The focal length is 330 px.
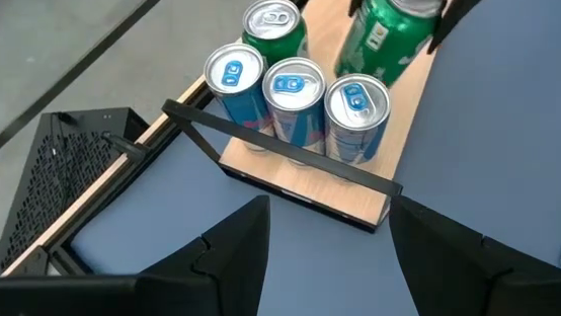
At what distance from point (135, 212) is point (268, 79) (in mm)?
278

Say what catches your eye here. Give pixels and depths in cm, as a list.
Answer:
- green can [392,23]: 24.7 cm

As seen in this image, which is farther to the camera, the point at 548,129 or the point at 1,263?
the point at 1,263

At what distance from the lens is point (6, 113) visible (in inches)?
64.09

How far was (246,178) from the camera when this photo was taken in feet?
1.379

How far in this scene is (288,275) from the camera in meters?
0.384

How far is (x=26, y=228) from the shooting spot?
29.74 inches

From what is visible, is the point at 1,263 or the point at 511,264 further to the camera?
the point at 1,263

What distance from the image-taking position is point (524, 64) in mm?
432

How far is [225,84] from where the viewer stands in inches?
10.96

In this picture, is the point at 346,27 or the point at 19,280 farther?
the point at 346,27

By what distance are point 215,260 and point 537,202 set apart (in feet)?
1.441

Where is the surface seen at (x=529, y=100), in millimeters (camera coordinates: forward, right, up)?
(413, 331, 76)

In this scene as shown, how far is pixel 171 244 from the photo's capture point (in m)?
0.419

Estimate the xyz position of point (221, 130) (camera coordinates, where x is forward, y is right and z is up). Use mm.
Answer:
(260, -46, 22)

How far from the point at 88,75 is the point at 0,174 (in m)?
0.575

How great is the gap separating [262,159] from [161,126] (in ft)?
0.559

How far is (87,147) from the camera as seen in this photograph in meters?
0.813
